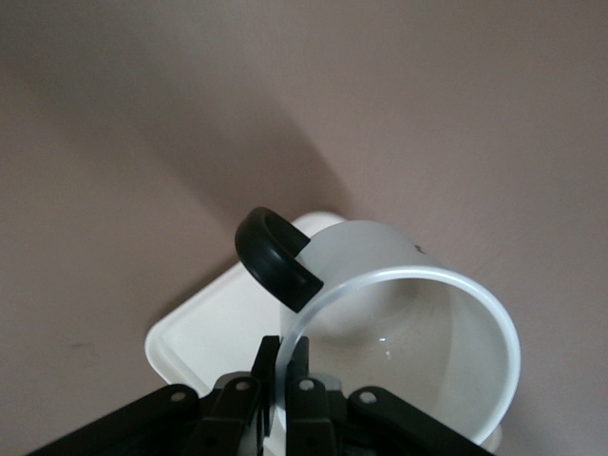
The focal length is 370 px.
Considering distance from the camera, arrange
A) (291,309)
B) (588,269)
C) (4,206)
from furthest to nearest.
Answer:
1. (588,269)
2. (4,206)
3. (291,309)

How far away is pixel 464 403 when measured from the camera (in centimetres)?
16.4

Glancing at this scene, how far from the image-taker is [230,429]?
9.0cm

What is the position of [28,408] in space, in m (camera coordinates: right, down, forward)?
(-0.269, 0.170, 0.353)

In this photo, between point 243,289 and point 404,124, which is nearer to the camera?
point 404,124

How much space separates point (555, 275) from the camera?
1.062 feet

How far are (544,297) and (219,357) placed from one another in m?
0.300

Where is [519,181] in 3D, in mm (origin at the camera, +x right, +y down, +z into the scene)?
(175, -41, 301)

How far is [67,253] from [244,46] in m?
0.226

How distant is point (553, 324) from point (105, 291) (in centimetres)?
40.6

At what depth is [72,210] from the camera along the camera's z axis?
0.302m

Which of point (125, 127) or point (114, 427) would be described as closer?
point (114, 427)

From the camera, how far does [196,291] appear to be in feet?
1.060

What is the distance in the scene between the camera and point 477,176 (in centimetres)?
29.9

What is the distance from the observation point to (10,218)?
0.303 m

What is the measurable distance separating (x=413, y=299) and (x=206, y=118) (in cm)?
20.3

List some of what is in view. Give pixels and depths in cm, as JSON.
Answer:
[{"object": "black handle", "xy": [276, 256], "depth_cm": 12.9}]

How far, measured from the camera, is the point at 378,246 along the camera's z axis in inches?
5.82
